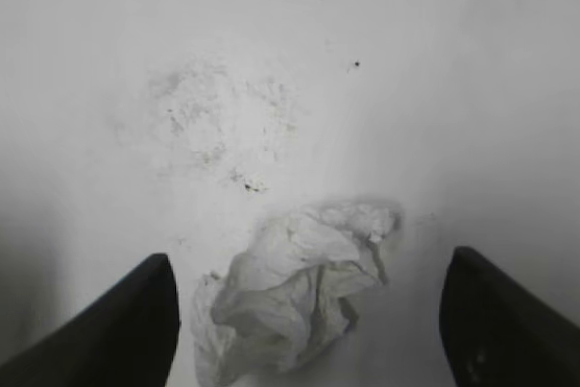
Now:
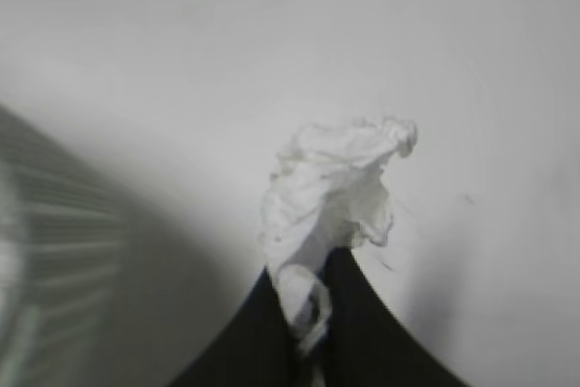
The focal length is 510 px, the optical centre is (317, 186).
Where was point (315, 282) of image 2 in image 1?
moved
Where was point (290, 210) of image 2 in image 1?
moved
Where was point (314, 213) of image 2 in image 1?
moved
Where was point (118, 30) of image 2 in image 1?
out of view
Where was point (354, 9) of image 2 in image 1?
out of view
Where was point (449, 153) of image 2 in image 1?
[294, 14]
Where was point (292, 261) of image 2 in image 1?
moved
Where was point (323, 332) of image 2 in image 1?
on the gripper
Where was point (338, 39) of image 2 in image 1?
out of view
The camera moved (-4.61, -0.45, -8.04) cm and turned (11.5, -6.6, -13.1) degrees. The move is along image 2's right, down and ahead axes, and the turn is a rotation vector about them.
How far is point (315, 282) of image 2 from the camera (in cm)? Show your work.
Match in image 1: it moved, so can't triangulate
Depth ≈ 10.2 cm
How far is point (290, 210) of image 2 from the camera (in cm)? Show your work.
Match in image 1: it moved, so can't triangulate
Depth ≈ 11.7 cm
